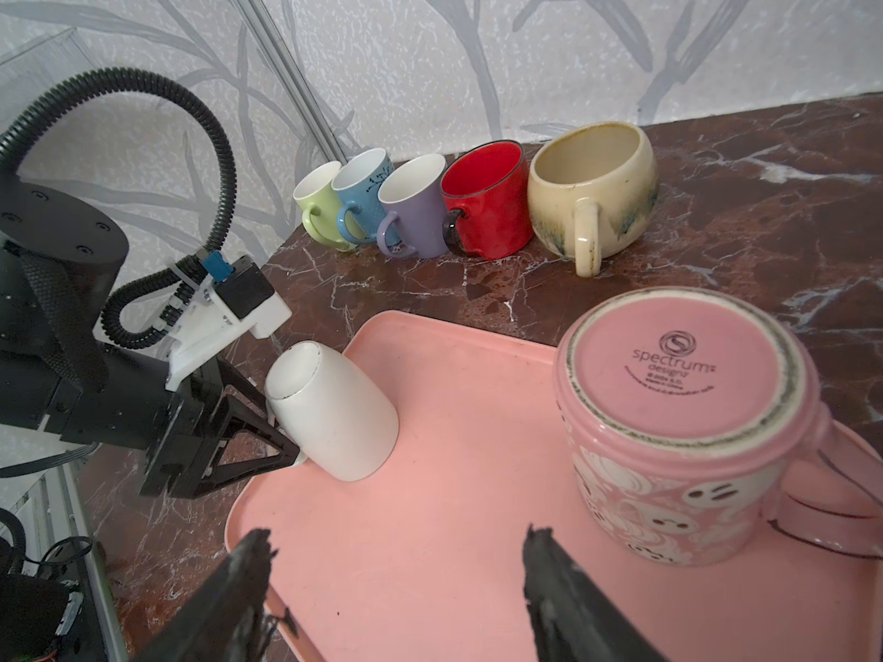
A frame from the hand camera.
As the camera sees it, on which side, left or right, is the handle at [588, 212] free to be touched without a sideways swipe also catching the white mug at [330, 405]? right
Plotting raw top-origin pixel (x, y) centers on a standard y-up chart, which point sits nearer the chart's bottom, the white mug at [330, 405] or the handle? the handle
Suppose a robot must pull the pink ghost-print mug at [687, 389], not push it, so it lines up with the image centre. Which side of the pink ghost-print mug at [687, 389] should the gripper hold, left or right? left
If you ran a tape measure from the lens to each object, which of the pink ghost-print mug at [687, 389] or the white mug at [330, 405] would give the smaller reading? the pink ghost-print mug
Reading this image like a line of English text, which would you reach first, the white mug at [330, 405] or the handle? the white mug
If the photo were flipped horizontally, which side would the pink ghost-print mug at [687, 389] be on, right or left? left
